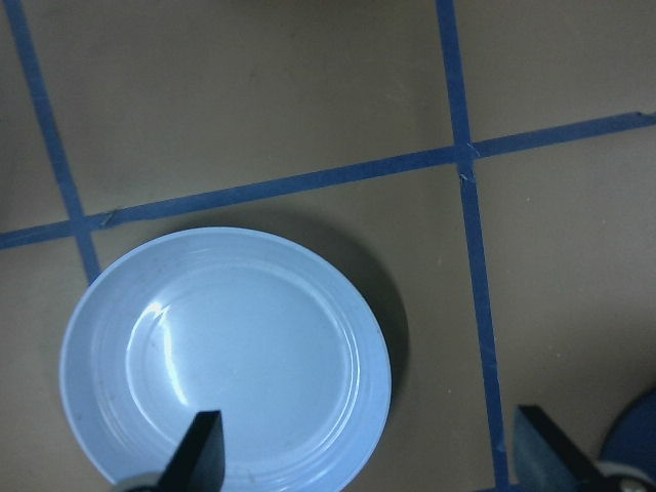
Checking: how far is pixel x=607, y=326 from my camera right now?
12.2 inches
Could you check which is nearer to the camera, pixel x=87, y=78 or pixel x=301, y=414?
pixel x=87, y=78
For this image, determine the depth of pixel x=179, y=196.
11.4 inches
I want to know how far pixel x=555, y=213 is from the camera.
11.5 inches
how far pixel x=301, y=414 from pixel x=179, y=196
6.4 inches
